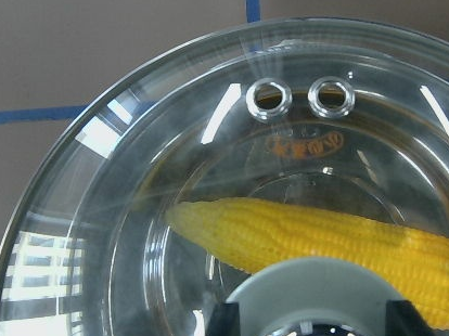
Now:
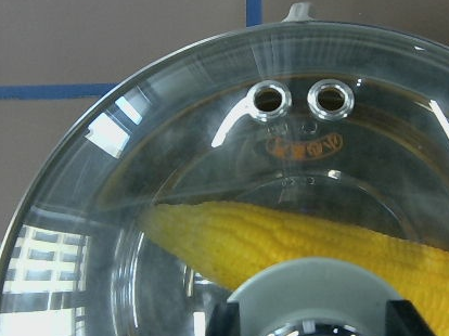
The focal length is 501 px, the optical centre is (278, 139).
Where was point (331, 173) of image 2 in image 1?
[331, 171]
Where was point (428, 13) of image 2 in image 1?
[409, 28]
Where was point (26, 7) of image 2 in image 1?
[54, 38]
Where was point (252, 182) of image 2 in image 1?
[259, 183]
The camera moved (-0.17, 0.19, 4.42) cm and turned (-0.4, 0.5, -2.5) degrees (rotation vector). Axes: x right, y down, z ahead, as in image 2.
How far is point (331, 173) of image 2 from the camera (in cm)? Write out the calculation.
Same point in image 1: (331, 171)
Lens distortion: small
Without the rotation = (331, 171) rotated by (0.4, -0.5, 2.5) degrees = (325, 170)
Shift in x = 325 - 331 = -6 px, too small to triangulate
Estimated depth ≈ 26.7 cm
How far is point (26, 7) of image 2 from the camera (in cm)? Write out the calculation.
Same point in image 1: (54, 38)
Lens distortion: small
Without the rotation = (54, 38) rotated by (0.4, -0.5, 2.5) degrees = (53, 24)
Shift in x = 53 - 26 = 27 px
Pixels from centre = 53 - 278 = -225 px
Depth = (focal length × move right - pixels from centre × move ahead) / shift = (501 × (-0.17) - (-225) × 4.42) / 27 = (-85.17 - (-994.5)) / 27 = 909.33 / 27 = 33.7 cm
